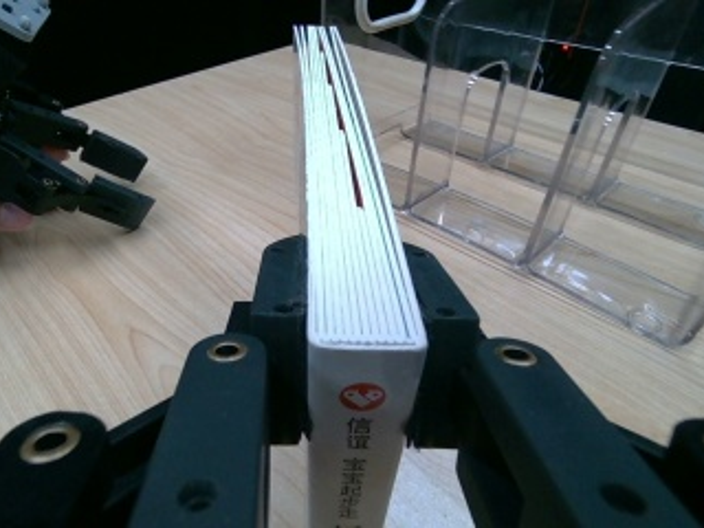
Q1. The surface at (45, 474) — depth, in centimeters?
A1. around 4.9 centimeters

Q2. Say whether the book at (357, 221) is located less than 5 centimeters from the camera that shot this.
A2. no

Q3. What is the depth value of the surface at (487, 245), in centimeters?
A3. around 29.4 centimeters

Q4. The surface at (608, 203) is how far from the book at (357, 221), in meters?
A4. around 0.298 meters

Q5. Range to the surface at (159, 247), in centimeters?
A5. around 28.2 centimeters

